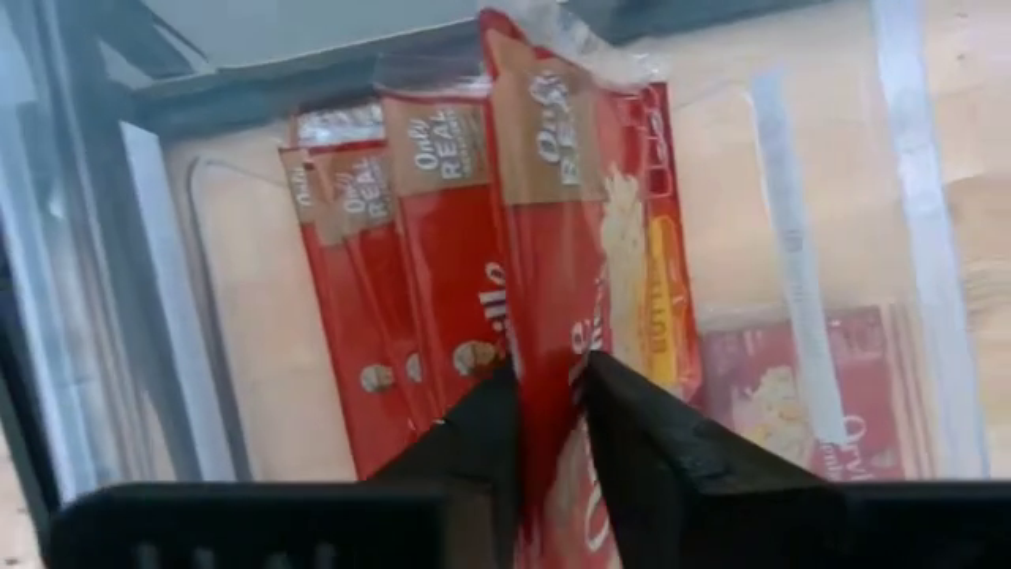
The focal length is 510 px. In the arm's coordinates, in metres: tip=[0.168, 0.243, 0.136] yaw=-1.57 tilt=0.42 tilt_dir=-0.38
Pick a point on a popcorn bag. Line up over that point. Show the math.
Popcorn bag: at (593, 253)
Spot straight below the gripper: (557, 378)
Gap right in the picture ≈ 0.006 m
Gap up in the picture ≈ 0.026 m
Picture right, in the arm's axes = (cos(yaw), sin(yaw)) = (cos(-1.57), sin(-1.57)) = (0.001, -1.000)
Picture up, in the arm's axes = (-sin(yaw), cos(yaw)) = (1.000, 0.001)
Move = gap right · picture right + gap up · picture up = 0.006 · (0.001, -1.000) + 0.026 · (1.000, 0.001) = (0.026, -0.006) m
Goal = tip + move = (0.168, 0.243) + (0.026, -0.006) = (0.194, 0.237) m
Distance to move = √(0.026² + (-0.006)²) = 0.027 m
Lined up before moving (within 0.02 m)? 0.027 ≥ 0.02, so no
